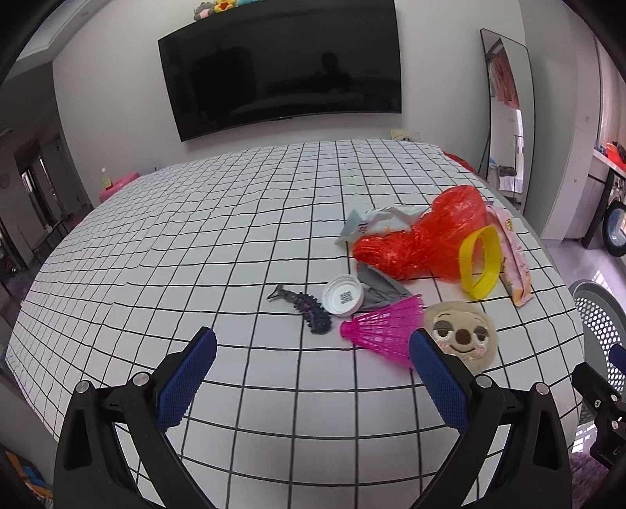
I'd like to know how much farther the surface at column 247, row 132 is than the surface at column 160, row 308 from where the camera is. Report lengths in mm.
1067

So how far is the surface at column 110, row 210 from the surface at column 291, row 107 in mm?
1083

Where along the depth axis is the surface at column 239, row 218, counting from the camera in mm?
370

What's the distance to the surface at column 187, row 432 from the camera position in mm?
143

distance camera the surface at column 110, row 210
Report lengths in mm.
554

please estimate depth for the surface at column 145, row 325
Report lengths in mm.
229

What is the true 3D distance from the surface at column 187, row 432 to the surface at column 160, row 308 in mm?
158

Tell me if the surface at column 291, row 107 is beyond 510 millimeters from the camera. Answer yes or no.
yes

